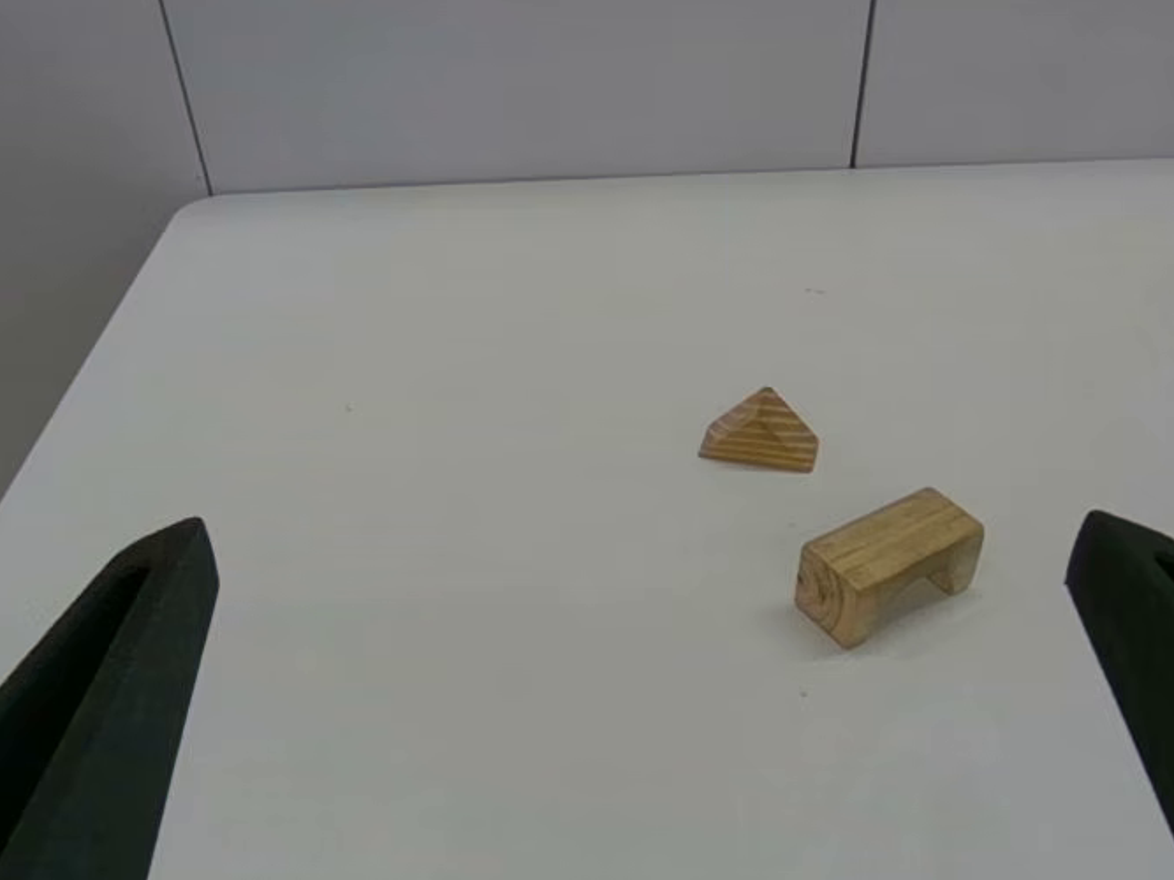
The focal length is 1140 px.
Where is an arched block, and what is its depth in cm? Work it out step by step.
Position in the image: (887, 565)
Edge pixels: (801, 610), (974, 519)
Size in the image = √((974 − 801)² + (610 − 519)²) = 195 px
Actual size ≈ 6.8 cm
Depth = focal length × actual size ÷ size in the image = 1140 × 6.8 ÷ 195 = 39.8 cm
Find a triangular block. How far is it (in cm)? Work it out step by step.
Position in the image: (763, 430)
Edge pixels: (716, 420), (816, 436)
Size in the image = √((816 − 716)² + (436 − 420)²) = 101 px
Actual size ≈ 4.3 cm
Depth = focal length × actual size ÷ size in the image = 1140 × 4.3 ÷ 101 = 48.5 cm
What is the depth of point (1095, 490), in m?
0.457
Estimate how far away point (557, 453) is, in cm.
49.1
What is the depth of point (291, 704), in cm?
39.0
